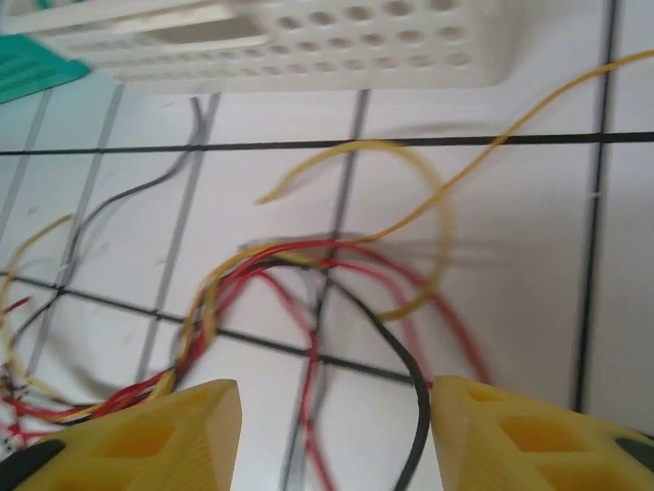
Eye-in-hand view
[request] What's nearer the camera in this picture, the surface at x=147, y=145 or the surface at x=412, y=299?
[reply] surface at x=412, y=299
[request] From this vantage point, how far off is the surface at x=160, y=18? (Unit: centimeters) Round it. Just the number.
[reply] 16
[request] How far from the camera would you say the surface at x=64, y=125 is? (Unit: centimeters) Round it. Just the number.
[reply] 32
